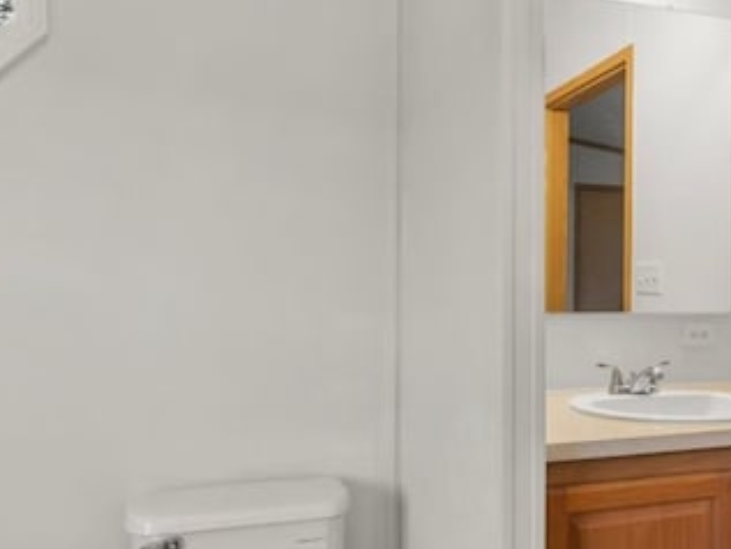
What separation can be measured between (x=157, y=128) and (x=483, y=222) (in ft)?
2.72

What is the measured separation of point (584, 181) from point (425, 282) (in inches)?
29.1

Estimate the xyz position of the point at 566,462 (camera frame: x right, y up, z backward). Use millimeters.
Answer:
(388, -362, -1327)

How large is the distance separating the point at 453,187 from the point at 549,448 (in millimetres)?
538

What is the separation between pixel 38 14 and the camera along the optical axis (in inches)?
63.5

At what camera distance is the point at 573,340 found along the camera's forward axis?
2.03m

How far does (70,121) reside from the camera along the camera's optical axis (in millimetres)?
1643

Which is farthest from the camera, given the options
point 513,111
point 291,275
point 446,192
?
point 291,275

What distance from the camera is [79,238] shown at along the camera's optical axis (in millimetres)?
1644

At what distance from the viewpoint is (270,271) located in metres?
1.73

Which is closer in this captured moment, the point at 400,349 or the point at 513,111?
the point at 513,111

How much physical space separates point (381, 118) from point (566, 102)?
1.94 ft

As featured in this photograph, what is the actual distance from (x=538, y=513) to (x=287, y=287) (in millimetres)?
824

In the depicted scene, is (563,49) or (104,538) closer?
(104,538)

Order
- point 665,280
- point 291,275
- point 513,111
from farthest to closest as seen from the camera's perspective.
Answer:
1. point 665,280
2. point 291,275
3. point 513,111

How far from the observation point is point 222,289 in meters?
1.70

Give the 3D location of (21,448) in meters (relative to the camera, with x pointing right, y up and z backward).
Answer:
(-0.74, -0.38, -1.61)

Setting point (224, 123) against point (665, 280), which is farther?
point (665, 280)

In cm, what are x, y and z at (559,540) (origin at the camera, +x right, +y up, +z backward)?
(37, -51, -131)

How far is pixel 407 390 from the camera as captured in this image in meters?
1.72

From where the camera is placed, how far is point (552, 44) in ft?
6.57

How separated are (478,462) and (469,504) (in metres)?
0.10

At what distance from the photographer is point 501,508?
1.18m
